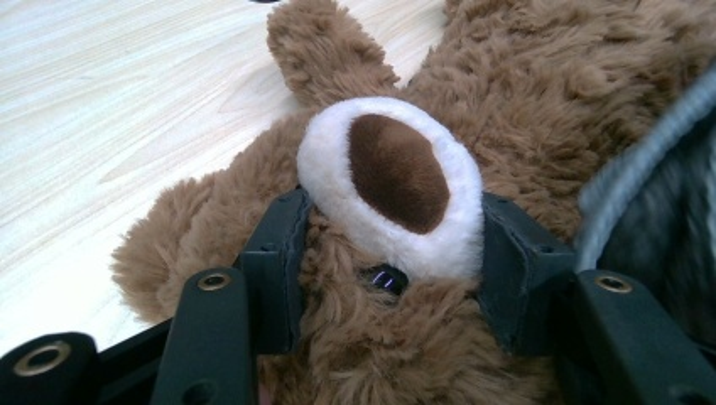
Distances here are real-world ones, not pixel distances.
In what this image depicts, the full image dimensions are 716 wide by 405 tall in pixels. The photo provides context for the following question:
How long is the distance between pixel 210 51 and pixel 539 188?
8.55 inches

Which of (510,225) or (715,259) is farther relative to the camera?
(715,259)

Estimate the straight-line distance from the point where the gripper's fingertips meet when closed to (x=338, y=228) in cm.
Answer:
1.8

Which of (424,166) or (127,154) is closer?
(424,166)

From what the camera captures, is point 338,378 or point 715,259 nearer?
point 338,378

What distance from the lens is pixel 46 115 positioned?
209 mm

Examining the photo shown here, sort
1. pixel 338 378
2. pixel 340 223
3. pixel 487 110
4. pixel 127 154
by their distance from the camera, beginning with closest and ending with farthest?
pixel 338 378
pixel 340 223
pixel 487 110
pixel 127 154

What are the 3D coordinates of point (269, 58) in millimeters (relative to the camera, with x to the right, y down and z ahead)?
(-59, -96, 243)

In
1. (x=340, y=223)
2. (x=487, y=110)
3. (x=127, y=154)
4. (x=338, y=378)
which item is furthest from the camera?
(x=127, y=154)

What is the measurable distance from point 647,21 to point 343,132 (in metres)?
0.18

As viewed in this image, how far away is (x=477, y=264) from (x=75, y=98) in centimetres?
24.5

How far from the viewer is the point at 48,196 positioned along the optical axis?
18.6 cm

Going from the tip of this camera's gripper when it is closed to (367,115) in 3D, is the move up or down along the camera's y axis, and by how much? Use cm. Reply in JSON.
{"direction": "up", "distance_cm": 3.8}

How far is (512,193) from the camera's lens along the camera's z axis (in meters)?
0.14

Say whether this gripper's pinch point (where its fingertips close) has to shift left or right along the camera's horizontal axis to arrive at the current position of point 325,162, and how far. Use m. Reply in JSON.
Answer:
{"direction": "left", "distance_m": 0.020}

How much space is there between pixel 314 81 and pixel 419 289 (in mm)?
130

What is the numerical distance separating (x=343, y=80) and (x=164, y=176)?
4.29 inches

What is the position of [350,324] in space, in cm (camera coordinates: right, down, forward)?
(-0.2, 2.9, 8.6)

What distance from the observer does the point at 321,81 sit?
18.3cm

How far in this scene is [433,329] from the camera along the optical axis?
0.09 metres

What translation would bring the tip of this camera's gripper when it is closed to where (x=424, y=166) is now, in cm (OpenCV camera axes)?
(1.1, -1.9, 0.1)

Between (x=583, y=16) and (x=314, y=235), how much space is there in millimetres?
191

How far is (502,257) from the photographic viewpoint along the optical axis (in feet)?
0.28

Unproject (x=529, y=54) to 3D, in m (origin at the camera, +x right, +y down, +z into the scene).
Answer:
(0.085, -0.073, 0.181)

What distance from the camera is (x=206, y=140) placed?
8.26 inches

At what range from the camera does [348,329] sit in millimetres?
86

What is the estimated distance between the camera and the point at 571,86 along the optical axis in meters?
0.17
